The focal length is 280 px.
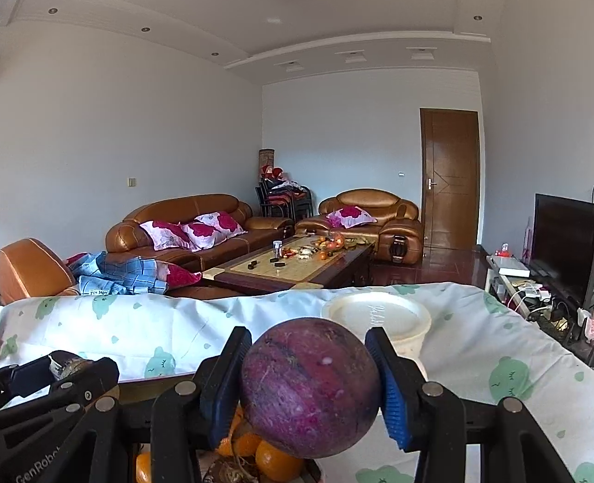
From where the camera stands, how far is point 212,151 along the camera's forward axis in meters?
3.67

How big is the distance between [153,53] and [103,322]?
11.567ft

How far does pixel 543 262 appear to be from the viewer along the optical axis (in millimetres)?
1193

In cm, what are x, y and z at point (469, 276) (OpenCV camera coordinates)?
(198.9, 38.2, 283.3)

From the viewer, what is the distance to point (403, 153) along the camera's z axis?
3.86 meters

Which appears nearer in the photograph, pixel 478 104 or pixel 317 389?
pixel 317 389

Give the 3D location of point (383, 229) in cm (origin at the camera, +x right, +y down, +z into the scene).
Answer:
(99.3, -14.3, 317.4)

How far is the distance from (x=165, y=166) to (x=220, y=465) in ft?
11.09

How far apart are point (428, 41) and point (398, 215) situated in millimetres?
2391

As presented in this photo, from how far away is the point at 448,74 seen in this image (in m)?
3.32

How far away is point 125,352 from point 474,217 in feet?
14.44

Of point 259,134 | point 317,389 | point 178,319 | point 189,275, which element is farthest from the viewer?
point 259,134

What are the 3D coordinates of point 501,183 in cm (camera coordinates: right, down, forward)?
(244.1, -74.4, 271.7)

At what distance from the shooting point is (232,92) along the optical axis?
3897mm

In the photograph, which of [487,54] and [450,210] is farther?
[450,210]

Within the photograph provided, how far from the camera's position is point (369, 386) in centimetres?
7.5

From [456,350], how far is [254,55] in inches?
169.04

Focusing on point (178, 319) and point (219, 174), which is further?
point (219, 174)

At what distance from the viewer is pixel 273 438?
71 mm

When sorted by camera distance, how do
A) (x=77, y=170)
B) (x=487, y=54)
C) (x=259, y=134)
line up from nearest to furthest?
(x=77, y=170)
(x=487, y=54)
(x=259, y=134)

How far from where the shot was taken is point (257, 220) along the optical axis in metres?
3.63

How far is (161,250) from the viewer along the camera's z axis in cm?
215.7

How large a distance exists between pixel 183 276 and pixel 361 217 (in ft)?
7.91
